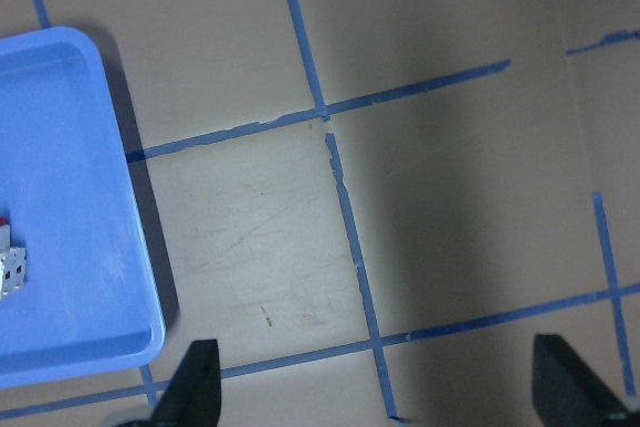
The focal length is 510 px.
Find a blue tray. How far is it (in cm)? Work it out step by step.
Location: (84, 315)
Endpoints: (20, 35), (72, 376)
Size in pixels = √((72 − 20)² + (376 − 35)²) = 345 px
Physical size ≈ 33.4 cm
Depth = focal length × physical size ÷ size in pixels = 510 × 33.4 ÷ 345 = 49.4 cm
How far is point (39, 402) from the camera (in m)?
0.537
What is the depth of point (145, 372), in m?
0.529
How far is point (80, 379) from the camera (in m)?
0.533
